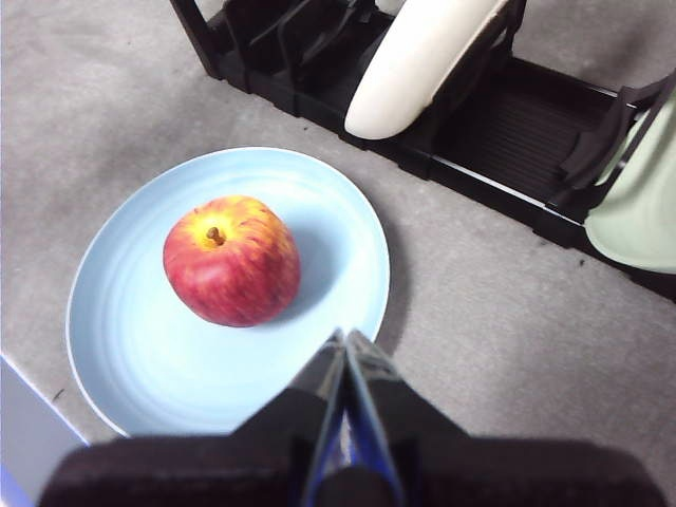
- Quick check: width of the apple in cm? Round it.
- 7 cm
- What is the distance between the plate located at [138, 349] and the apple located at [231, 259], measured point to point in cm? Round it.
- 10 cm
